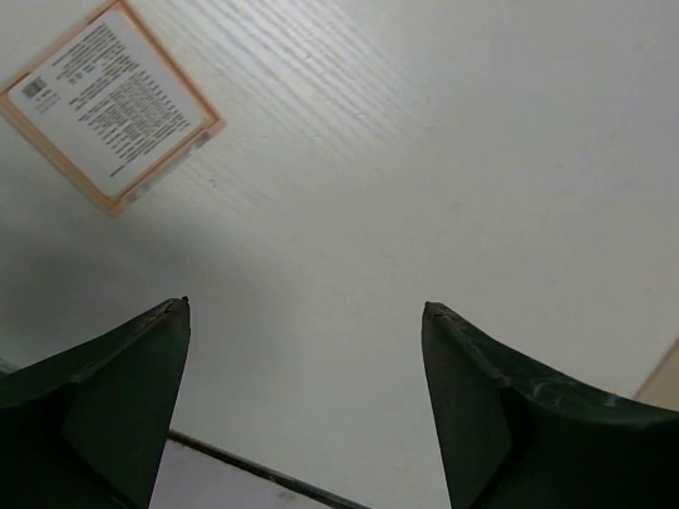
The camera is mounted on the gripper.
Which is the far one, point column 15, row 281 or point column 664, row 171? point column 664, row 171
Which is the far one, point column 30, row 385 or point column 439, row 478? point column 439, row 478
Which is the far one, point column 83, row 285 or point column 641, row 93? point column 641, row 93
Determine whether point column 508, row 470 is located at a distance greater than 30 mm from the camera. yes
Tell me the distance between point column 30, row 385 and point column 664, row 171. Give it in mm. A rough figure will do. 397 mm
